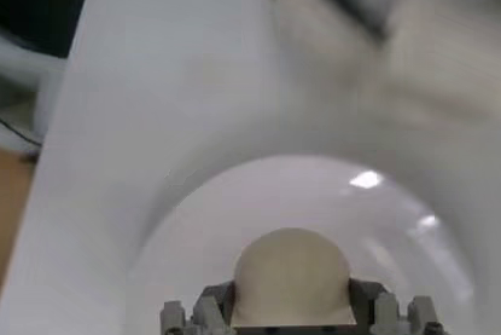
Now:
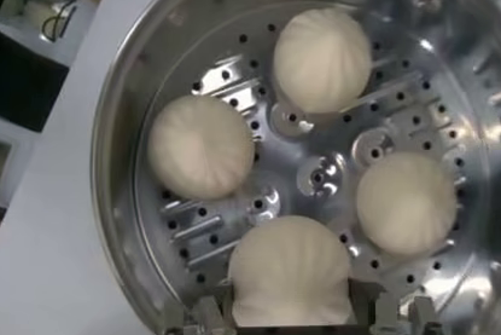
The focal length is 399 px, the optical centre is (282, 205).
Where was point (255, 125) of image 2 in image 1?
out of view
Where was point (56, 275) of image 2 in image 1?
[140, 99]
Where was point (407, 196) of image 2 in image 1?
out of view
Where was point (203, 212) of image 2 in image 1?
out of view
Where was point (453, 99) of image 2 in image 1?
out of view
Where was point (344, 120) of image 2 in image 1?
out of view
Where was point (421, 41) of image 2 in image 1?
out of view
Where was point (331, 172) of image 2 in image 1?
out of view
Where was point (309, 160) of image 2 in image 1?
out of view
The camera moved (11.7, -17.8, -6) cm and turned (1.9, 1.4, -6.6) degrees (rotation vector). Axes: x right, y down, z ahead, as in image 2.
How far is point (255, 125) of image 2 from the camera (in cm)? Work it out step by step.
Match in image 1: out of view, so can't triangulate
Estimated depth ≈ 30.8 cm
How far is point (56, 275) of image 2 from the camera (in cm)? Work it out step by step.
Match in image 1: (140, 99)
Lens distortion: small
Without the rotation = (140, 99) rotated by (-1.9, -1.4, 6.6) degrees = (143, 96)
Disparity in y = 96 - 275 = -179 px
Pixels from centre = 96 - 205 = -109 px
Depth = (focal length × move down - pixels from centre × move ahead) / disparity = (399 × (-17.8) - (-109) × (-6)) / (-179) = (-7102.2 - 654) / (-179) = -7756.2 / (-179) = 43.3 cm
